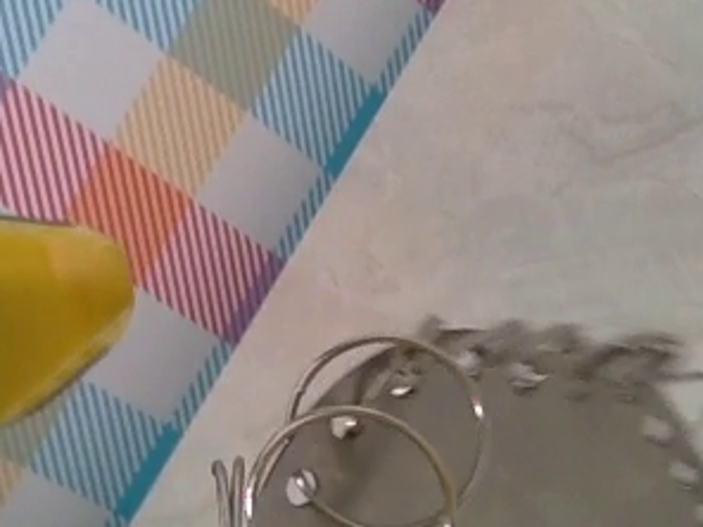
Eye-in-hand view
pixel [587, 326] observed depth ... 0.473 m.
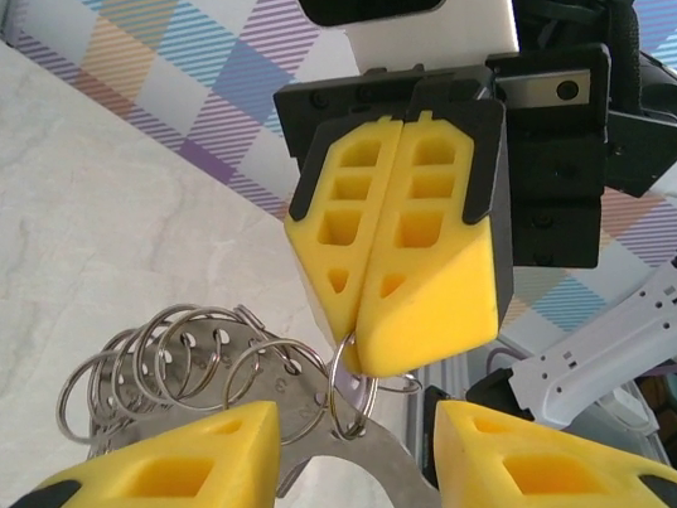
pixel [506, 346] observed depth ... 0.850 m.
